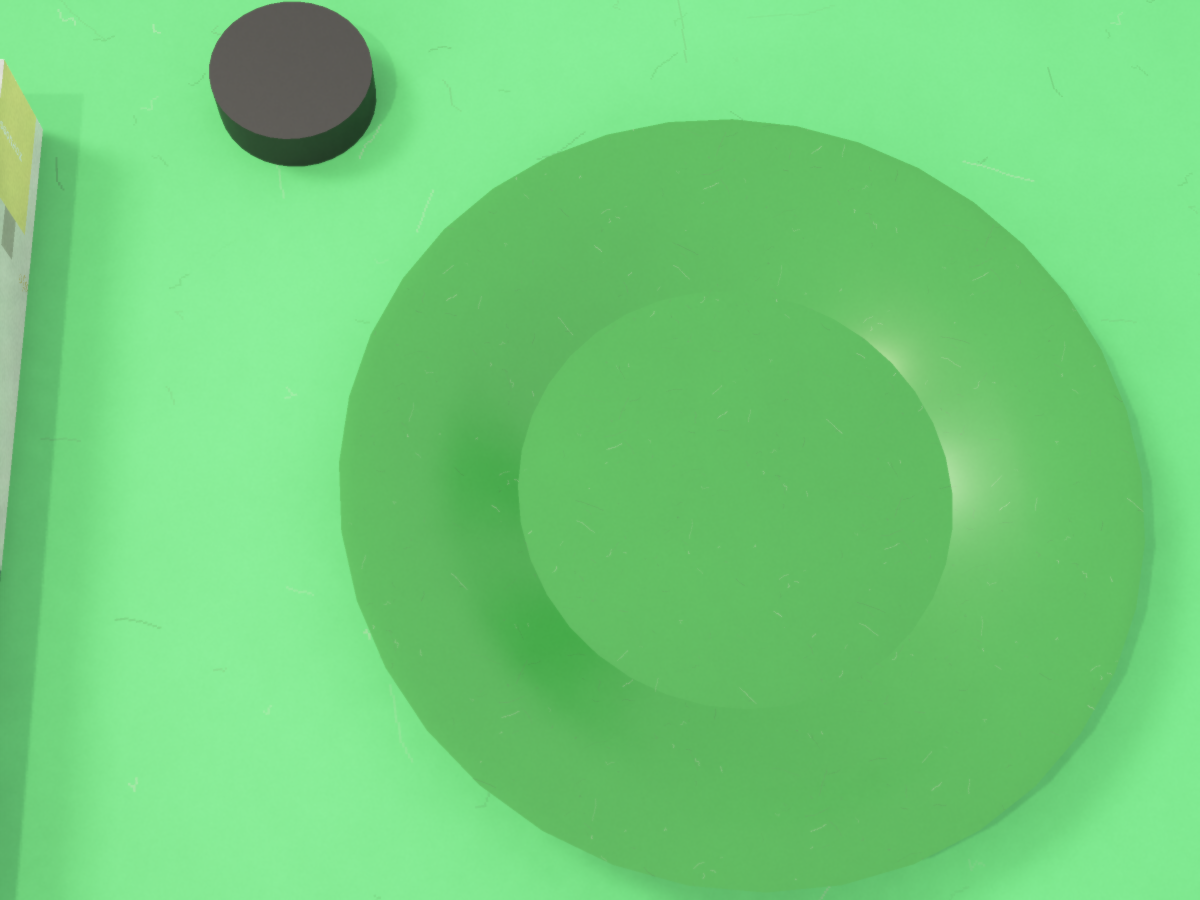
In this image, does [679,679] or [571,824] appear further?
[679,679]

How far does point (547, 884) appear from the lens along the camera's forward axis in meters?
0.285

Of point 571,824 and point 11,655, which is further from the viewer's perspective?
point 11,655

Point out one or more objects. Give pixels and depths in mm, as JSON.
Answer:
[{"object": "plate", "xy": [741, 505], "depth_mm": 310}]

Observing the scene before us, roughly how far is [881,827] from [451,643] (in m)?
0.092

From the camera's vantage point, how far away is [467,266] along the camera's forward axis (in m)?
0.312

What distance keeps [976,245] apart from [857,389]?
0.138 ft

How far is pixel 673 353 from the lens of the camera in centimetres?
32.1

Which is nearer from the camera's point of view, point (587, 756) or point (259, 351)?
point (587, 756)

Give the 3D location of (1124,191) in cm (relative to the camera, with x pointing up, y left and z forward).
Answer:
(6.3, -12.8, 34.8)

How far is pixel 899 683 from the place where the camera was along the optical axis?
29.6cm

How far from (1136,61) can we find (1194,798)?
0.182 meters

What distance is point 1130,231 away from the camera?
344 mm

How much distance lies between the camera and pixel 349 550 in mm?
287

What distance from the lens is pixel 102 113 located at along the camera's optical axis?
336 millimetres

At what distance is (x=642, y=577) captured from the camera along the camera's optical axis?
0.303 metres

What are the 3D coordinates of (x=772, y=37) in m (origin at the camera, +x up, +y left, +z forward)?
(0.103, -0.043, 0.356)

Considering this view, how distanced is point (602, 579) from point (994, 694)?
0.274 feet
